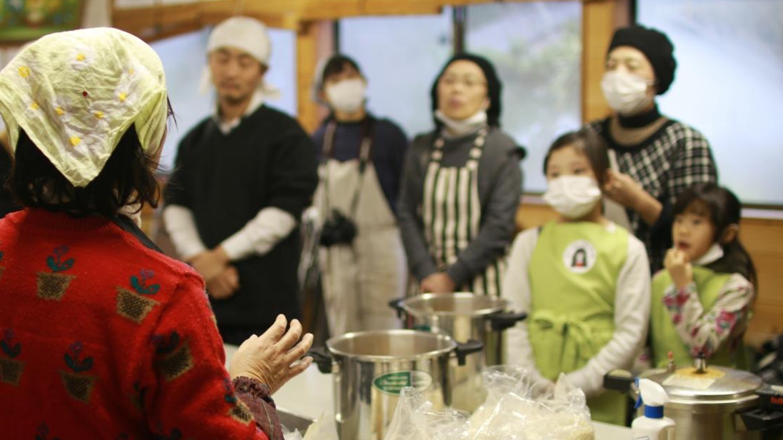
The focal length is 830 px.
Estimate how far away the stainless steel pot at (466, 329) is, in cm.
190.1
